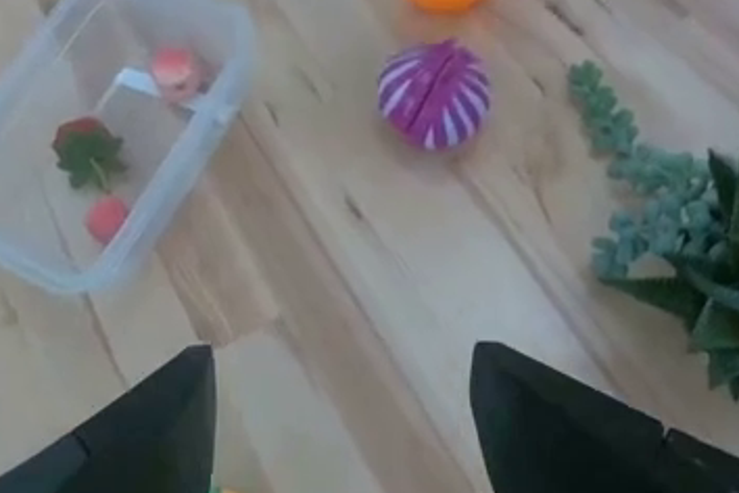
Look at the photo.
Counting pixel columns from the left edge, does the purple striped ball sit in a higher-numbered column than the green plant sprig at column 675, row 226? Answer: no
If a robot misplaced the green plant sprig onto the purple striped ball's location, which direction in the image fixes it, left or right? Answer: right
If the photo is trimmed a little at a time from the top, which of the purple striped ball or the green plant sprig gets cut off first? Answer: the purple striped ball
